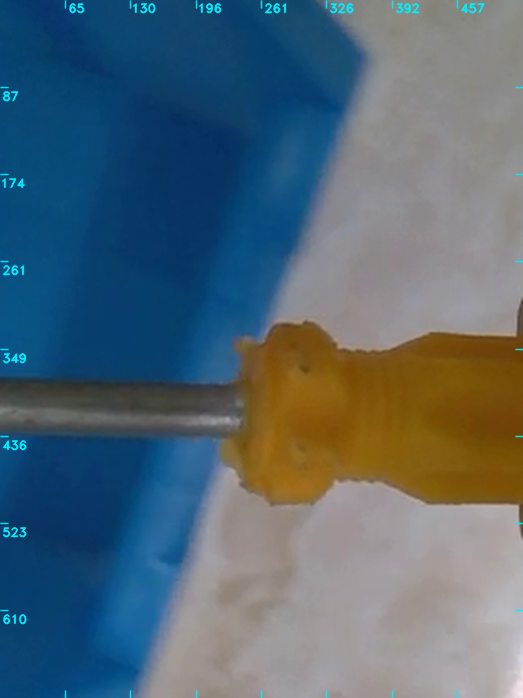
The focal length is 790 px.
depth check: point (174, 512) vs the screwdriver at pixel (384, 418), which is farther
Point (174, 512)
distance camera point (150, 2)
About 14.6 cm
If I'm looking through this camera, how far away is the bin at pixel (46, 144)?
About 21.5 cm
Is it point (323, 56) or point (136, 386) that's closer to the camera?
Point (136, 386)
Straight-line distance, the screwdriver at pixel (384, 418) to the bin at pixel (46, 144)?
About 16.8 cm
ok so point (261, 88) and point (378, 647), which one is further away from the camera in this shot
Point (378, 647)
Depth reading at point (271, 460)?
About 7.5 cm
